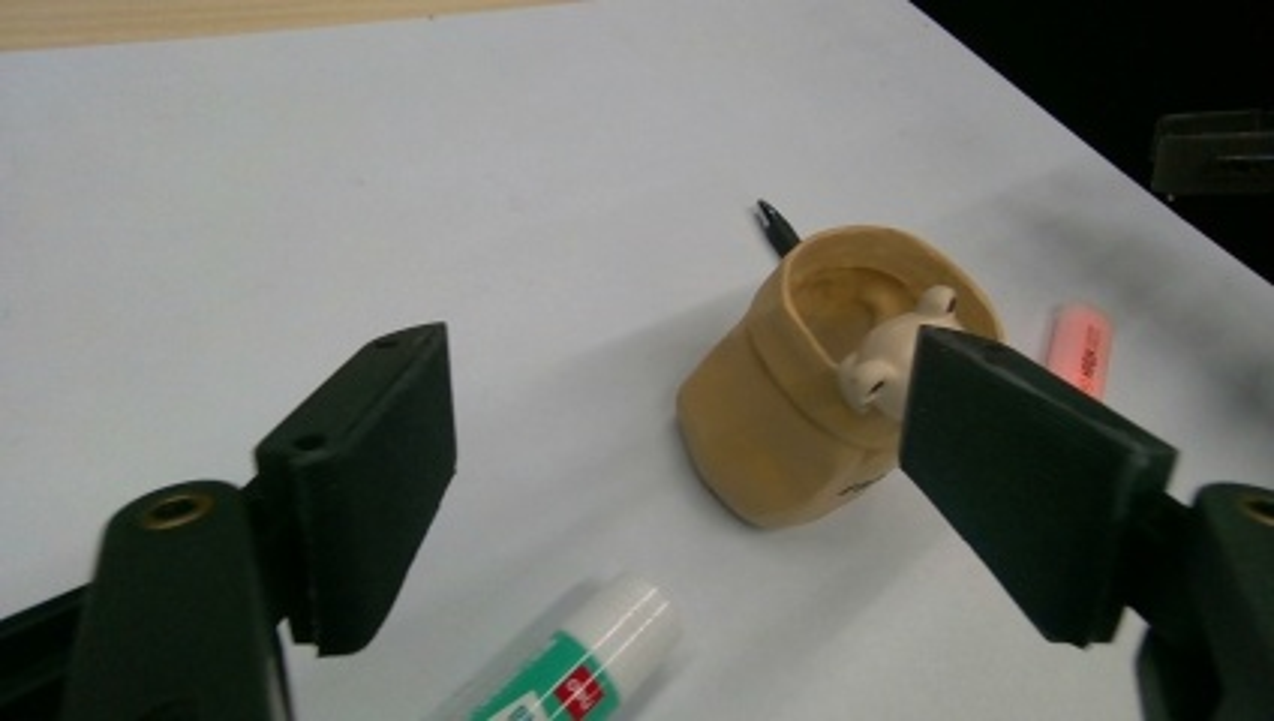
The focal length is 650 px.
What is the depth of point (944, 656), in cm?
21.7
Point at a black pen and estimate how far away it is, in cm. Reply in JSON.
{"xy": [779, 232], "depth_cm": 30.7}
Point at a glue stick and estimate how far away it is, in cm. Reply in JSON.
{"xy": [599, 656], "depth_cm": 16.7}
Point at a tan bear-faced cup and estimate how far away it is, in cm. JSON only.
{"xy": [788, 422], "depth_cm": 18.7}
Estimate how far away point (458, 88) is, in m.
0.319
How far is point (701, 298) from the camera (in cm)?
28.1
